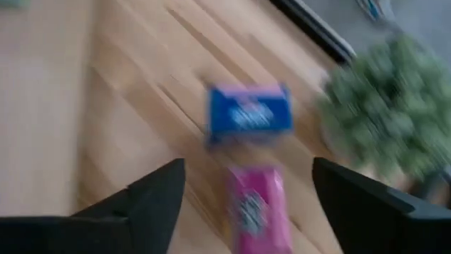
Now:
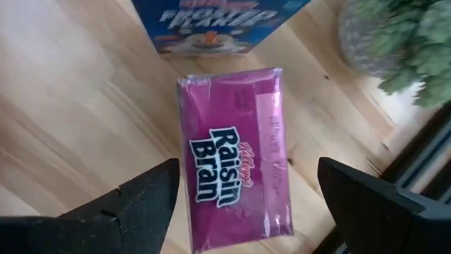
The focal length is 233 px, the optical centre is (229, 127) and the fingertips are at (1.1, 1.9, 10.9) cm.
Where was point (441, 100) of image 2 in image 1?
[392, 174]
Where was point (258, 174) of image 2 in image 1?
[270, 218]
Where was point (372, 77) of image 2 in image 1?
[342, 158]
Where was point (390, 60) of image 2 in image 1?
[349, 151]
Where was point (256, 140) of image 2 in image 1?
[269, 200]
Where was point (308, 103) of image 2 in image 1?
[304, 179]
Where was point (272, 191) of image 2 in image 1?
[278, 228]
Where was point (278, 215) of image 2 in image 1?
[284, 242]
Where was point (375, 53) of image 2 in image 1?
[341, 146]
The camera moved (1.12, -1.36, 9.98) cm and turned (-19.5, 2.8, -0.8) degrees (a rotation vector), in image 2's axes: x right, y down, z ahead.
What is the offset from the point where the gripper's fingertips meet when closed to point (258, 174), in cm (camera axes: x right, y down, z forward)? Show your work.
Same point in image 1: (270, 218)
Lens distortion: small
Corrected for the turn = (270, 218) rotated by (19.5, -2.8, 0.8) degrees = (255, 135)
Parallax in y = 135 - 174 = -39 px
Pixels from centre = 135 - 127 = 8 px
Depth = (focal length * move down - pixels from centre * move ahead) / parallax = (233 * (-1.36) - 8 * 9.98) / (-39) = (-316.88 - 79.84) / (-39) = -396.72 / (-39) = 10.2 cm
Right of the camera = (x - centre x) * depth / focal length = (258 - 229) * 10.2 / 233 = 1.3 cm
Down from the camera = (y - centre y) * depth / focal length = (174 - 127) * 10.2 / 233 = 2.1 cm
Offset = (right, down, depth) - fingertips = (1.3, 2.1, 10.2) - (1.1, 1.9, 10.9) = (0.2, 0.2, -0.7) cm
Would the fingertips close on that exact spot? yes
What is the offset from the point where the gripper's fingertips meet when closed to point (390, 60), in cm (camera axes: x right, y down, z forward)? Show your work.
Same point in image 1: (349, 151)
Lens distortion: small
Corrected for the turn = (349, 151) rotated by (19.5, -2.8, 0.8) degrees = (338, 73)
Parallax in x = 338 - 390 = -52 px
Pixels from centre = 338 - 229 = 109 px
Depth = (focal length * move right - pixels from centre * move ahead) / parallax = (233 * 1.12 - 109 * 9.98) / (-52) = (260.96 - 1087.82) / (-52) = -826.86 / (-52) = 15.9 cm
Right of the camera = (x - centre x) * depth / focal length = (390 - 229) * 15.9 / 233 = 11.0 cm
Down from the camera = (y - centre y) * depth / focal length = (60 - 127) * 15.9 / 233 = -4.6 cm
Offset = (right, down, depth) - fingertips = (11.0, -4.6, 15.9) - (1.1, 1.9, 10.9) = (9.9, -6.5, 5.0) cm
Would the fingertips close on that exact spot? no
